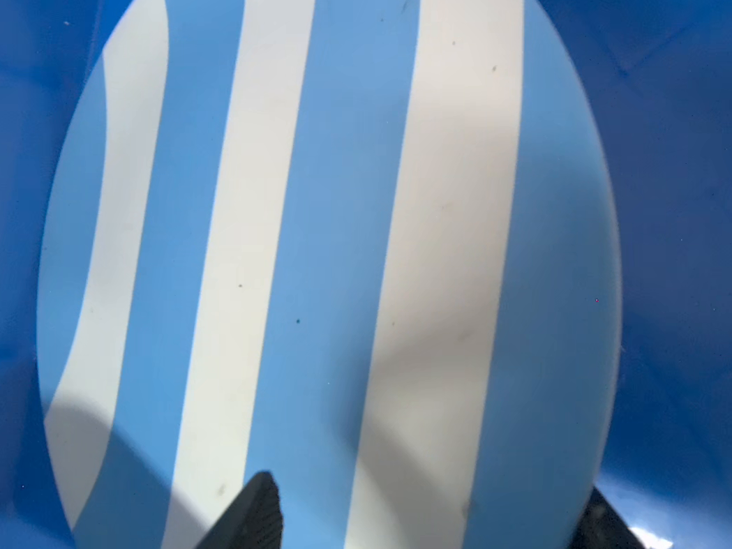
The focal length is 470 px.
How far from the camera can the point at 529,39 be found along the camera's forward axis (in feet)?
0.30

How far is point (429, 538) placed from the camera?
0.10 meters

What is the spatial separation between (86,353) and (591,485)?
16.2 centimetres

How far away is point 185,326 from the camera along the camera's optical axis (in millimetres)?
149

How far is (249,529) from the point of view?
84 mm

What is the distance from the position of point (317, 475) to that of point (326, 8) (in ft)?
0.37

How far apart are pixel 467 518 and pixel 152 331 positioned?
0.11 m

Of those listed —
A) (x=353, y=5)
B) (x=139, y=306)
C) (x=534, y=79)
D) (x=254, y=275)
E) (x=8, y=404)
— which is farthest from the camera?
(x=8, y=404)

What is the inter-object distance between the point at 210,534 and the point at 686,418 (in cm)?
10.8

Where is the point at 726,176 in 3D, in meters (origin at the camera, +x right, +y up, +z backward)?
(0.090, 0.023, -0.106)

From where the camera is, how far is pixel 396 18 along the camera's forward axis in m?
0.11

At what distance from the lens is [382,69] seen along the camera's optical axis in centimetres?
11.0

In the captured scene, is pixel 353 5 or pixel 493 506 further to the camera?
pixel 353 5

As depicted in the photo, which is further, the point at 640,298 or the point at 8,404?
the point at 8,404

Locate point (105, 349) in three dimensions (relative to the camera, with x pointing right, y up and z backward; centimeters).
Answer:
(-8.4, -2.2, -16.8)

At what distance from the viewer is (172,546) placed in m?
0.15

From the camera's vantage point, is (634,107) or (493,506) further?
(634,107)

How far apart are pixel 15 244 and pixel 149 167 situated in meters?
0.07

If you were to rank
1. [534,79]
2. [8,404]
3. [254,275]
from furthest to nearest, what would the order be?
[8,404] > [254,275] > [534,79]

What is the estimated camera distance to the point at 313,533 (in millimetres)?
126

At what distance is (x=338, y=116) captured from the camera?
0.389 ft

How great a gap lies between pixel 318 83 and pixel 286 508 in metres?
0.10

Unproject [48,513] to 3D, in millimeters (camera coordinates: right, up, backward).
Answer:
(-117, -83, -199)
